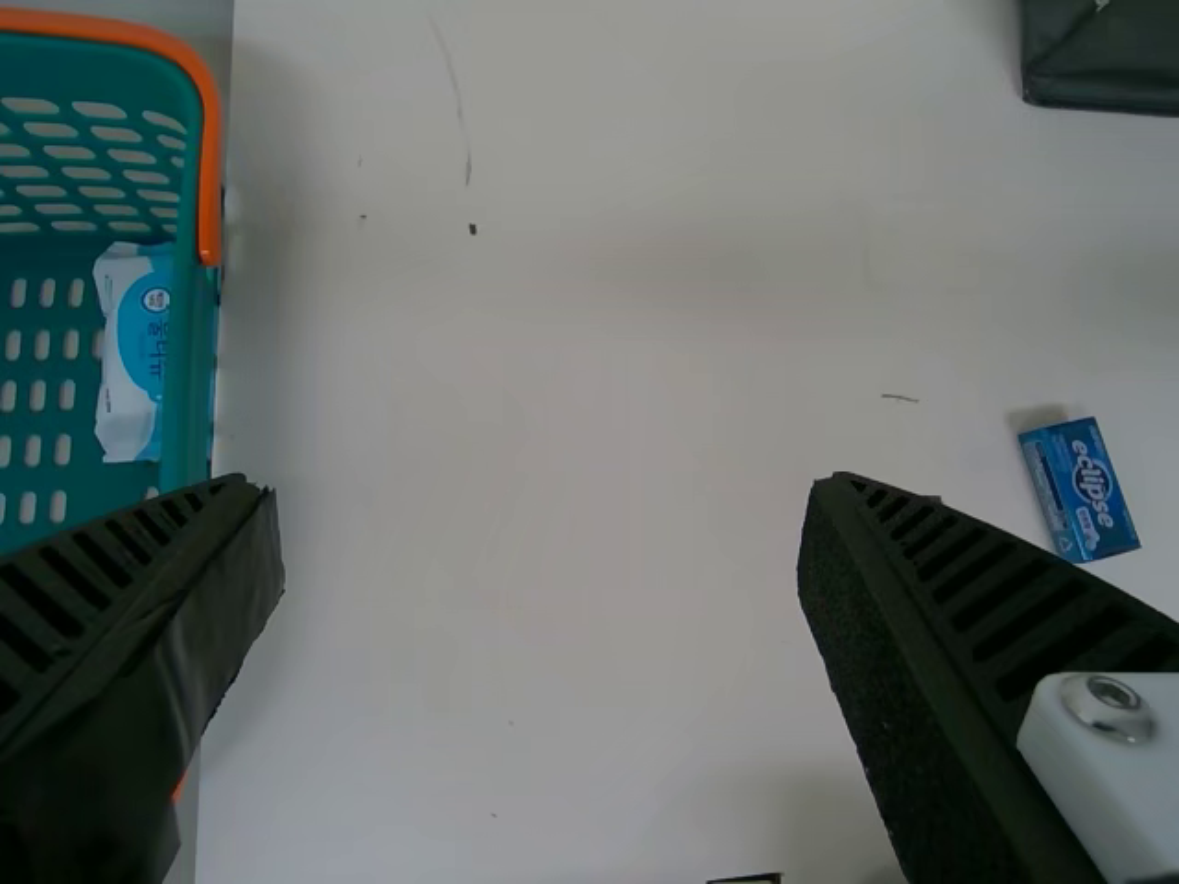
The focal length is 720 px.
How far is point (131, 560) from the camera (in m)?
0.09
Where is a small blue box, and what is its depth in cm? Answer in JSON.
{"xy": [1082, 501], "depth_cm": 38.5}
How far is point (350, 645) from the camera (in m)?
0.34
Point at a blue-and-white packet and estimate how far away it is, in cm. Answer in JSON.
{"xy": [133, 275], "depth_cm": 45.1}
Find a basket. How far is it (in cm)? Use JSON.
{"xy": [107, 102], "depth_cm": 36.8}
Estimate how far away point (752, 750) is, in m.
0.36
